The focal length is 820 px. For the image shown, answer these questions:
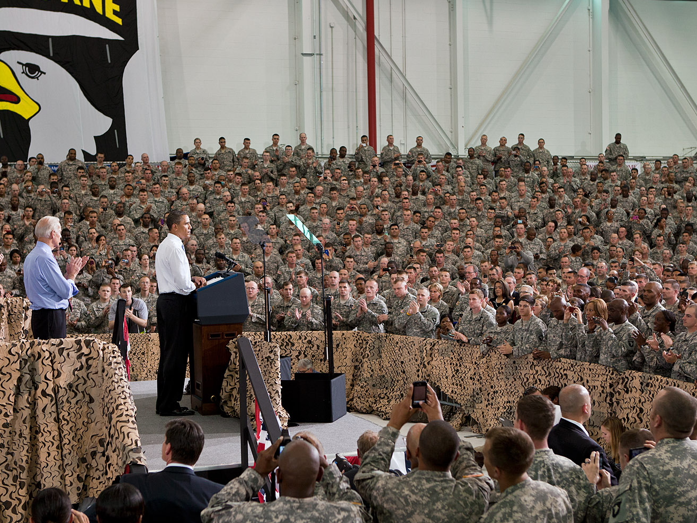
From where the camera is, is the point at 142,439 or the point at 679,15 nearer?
the point at 142,439

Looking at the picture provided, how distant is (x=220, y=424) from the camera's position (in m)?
6.19

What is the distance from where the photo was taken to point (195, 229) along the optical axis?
1393 centimetres

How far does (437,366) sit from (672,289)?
2520mm

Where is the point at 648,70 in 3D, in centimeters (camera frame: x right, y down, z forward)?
(792, -504, 2197)

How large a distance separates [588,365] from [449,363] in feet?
6.79

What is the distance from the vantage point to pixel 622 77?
21.9m

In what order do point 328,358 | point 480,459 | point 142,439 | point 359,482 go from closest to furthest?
point 359,482, point 480,459, point 142,439, point 328,358

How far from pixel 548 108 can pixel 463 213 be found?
7662mm

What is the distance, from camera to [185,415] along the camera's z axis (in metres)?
6.39

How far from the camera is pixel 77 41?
17036mm

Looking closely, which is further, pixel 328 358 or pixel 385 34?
pixel 385 34

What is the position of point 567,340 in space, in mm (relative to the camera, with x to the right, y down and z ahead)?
(2000, 727, 7513)

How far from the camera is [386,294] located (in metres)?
11.4

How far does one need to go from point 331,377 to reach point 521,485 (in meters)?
5.05

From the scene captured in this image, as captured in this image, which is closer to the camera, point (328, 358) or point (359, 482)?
point (359, 482)

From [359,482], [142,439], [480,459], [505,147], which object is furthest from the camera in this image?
[505,147]

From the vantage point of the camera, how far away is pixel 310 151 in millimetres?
17467

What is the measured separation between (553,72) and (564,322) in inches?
605

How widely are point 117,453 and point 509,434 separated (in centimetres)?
216

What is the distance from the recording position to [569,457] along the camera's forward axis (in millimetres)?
4074

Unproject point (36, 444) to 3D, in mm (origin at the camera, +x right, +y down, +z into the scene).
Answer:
(-1601, 939, 4182)

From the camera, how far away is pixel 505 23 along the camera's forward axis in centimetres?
2117
